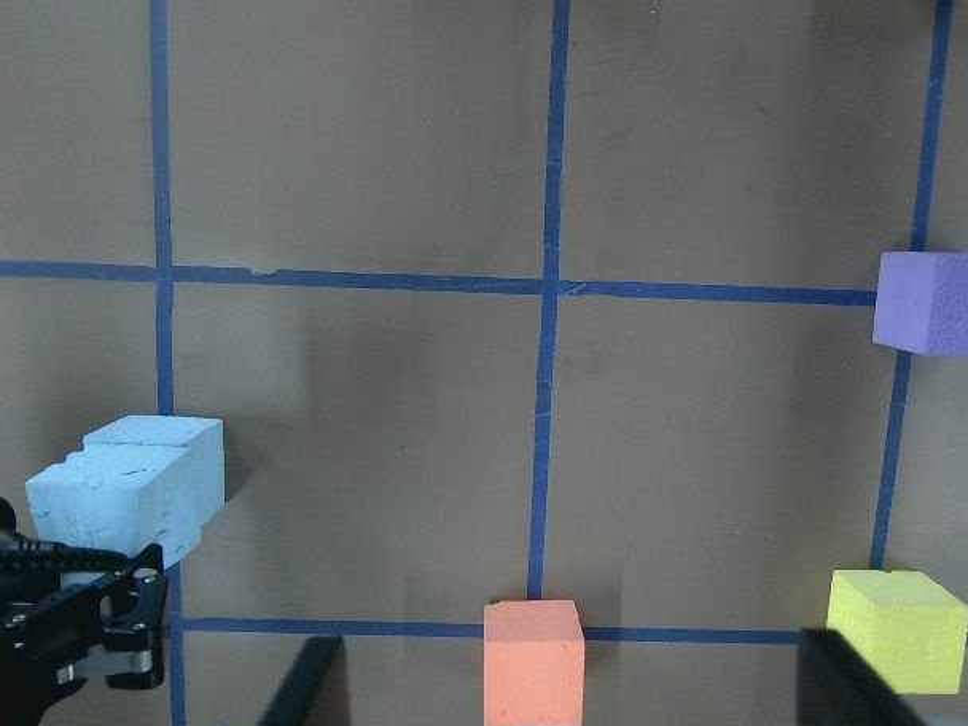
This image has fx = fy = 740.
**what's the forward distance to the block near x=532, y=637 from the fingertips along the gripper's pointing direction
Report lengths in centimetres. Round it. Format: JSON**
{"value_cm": 29}

